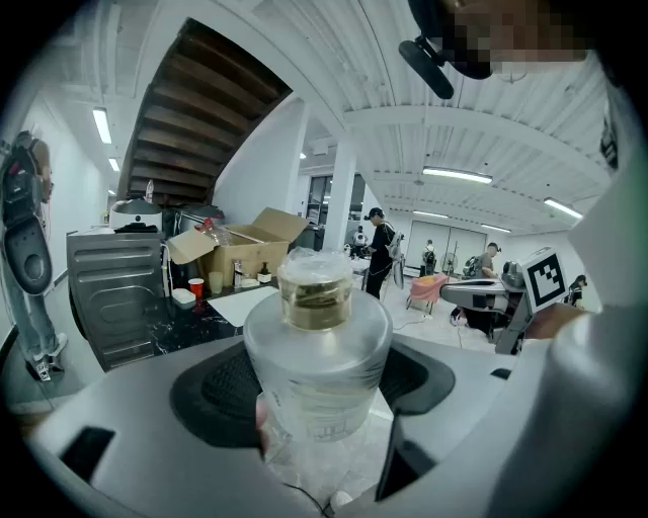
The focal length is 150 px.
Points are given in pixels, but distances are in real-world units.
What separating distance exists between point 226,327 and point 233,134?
2157mm

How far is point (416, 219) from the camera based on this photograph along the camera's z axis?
4.94 metres

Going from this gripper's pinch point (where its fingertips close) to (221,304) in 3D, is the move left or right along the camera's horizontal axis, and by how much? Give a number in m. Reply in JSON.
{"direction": "left", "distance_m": 0.480}

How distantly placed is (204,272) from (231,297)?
0.38 meters

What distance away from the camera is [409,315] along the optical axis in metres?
2.74

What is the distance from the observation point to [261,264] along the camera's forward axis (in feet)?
3.33

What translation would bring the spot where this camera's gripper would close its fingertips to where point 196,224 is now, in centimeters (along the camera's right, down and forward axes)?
(-108.3, -34.8, 97.3)

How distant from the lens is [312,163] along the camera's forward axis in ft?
21.09

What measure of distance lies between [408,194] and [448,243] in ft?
7.38

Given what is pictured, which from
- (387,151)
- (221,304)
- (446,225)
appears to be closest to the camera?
(221,304)

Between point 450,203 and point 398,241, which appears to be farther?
point 450,203

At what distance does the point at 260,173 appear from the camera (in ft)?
5.09

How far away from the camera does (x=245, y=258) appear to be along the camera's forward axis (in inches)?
34.97

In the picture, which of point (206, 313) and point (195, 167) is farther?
point (195, 167)

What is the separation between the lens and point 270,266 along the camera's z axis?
3.577ft

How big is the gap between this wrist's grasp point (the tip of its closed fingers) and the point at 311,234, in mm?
1906

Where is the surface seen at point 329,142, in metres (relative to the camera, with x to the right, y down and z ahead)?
(0.308, -4.892, 5.511)

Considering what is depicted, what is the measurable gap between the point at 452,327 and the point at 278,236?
3.42 m

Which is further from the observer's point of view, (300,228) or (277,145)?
(277,145)

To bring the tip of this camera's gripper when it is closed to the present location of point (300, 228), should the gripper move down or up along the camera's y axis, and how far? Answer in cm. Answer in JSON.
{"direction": "up", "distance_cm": 30.7}

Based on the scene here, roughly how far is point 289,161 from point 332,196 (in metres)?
0.88

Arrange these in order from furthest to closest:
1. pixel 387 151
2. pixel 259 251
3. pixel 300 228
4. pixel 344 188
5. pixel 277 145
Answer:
pixel 387 151
pixel 344 188
pixel 277 145
pixel 300 228
pixel 259 251

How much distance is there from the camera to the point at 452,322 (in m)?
2.44

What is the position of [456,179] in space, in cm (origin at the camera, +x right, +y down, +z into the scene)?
(285.2, -168.4, 242.2)

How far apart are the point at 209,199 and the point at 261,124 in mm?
1494

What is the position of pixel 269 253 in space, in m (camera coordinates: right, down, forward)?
(-0.368, -0.034, 1.040)

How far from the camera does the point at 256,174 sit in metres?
1.59
